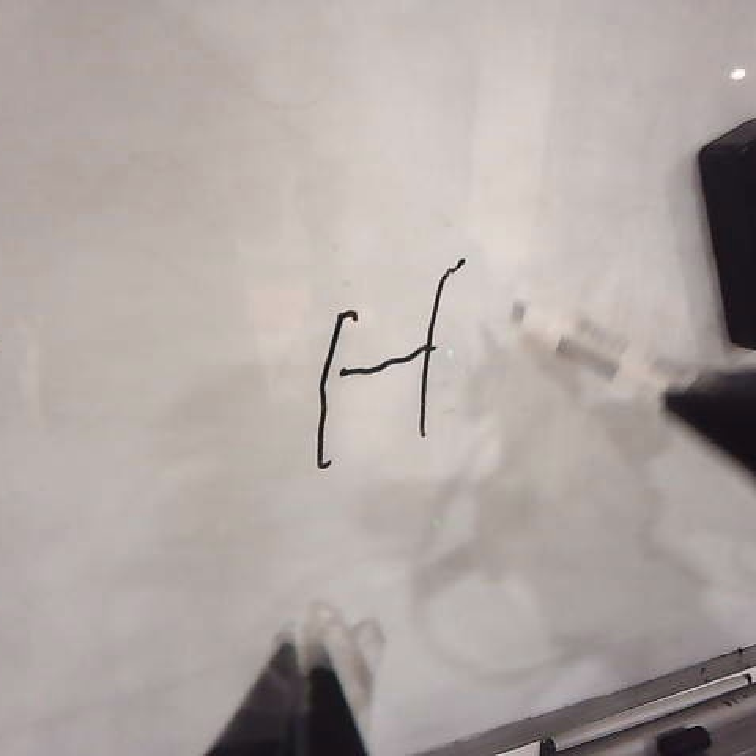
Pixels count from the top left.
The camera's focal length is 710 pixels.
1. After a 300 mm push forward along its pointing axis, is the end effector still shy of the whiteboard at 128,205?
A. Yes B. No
B
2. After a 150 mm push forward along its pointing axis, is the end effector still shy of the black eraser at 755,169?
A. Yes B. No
A
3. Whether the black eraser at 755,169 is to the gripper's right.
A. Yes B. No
A
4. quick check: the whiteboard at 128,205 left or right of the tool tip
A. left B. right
A
